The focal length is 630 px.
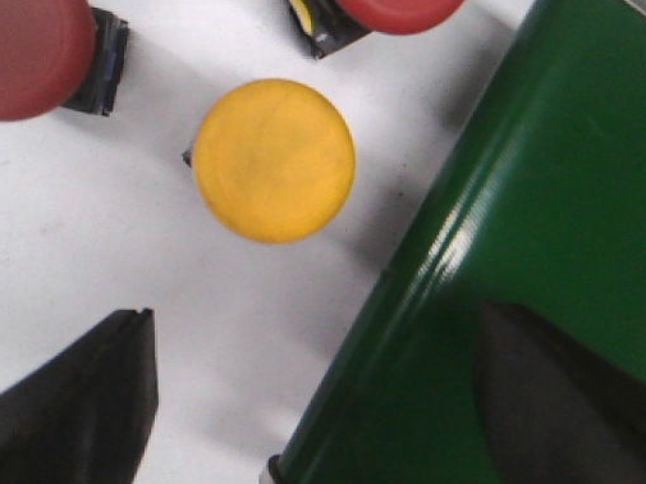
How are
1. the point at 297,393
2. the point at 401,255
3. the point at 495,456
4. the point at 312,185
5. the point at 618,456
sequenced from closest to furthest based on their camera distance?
the point at 618,456 → the point at 495,456 → the point at 312,185 → the point at 401,255 → the point at 297,393

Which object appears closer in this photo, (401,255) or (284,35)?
(401,255)

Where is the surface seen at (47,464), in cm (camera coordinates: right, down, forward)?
(-3.3, 2.6, 7.7)

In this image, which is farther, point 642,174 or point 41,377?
point 642,174

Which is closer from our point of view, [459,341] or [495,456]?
[495,456]

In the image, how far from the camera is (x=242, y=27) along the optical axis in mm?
208

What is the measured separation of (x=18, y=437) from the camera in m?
0.072

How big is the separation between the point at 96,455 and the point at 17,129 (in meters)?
0.145

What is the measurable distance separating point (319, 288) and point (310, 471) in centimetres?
7.6

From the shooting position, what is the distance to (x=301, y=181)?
147 mm

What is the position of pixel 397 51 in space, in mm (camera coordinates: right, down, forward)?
(26, -67, 220)

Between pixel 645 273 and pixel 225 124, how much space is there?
11.9 centimetres

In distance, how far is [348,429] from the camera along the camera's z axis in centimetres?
16.5

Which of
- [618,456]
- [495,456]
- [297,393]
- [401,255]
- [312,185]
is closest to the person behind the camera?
[618,456]

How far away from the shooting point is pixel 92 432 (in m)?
0.089

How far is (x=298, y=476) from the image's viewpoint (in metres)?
0.168

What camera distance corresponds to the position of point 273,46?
0.694ft

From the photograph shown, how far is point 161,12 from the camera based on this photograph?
20.3 centimetres

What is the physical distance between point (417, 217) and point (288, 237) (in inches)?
1.53

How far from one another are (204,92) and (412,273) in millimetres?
98

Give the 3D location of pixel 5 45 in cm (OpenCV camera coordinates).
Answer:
(-6.6, -4.1, 12.9)

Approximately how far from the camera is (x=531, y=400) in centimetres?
10.2

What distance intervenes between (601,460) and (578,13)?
118mm
